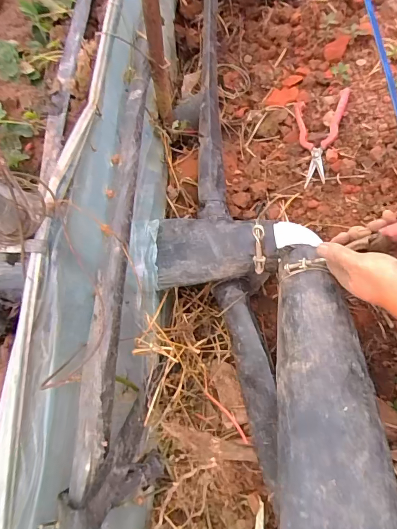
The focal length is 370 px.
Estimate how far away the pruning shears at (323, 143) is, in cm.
65.9
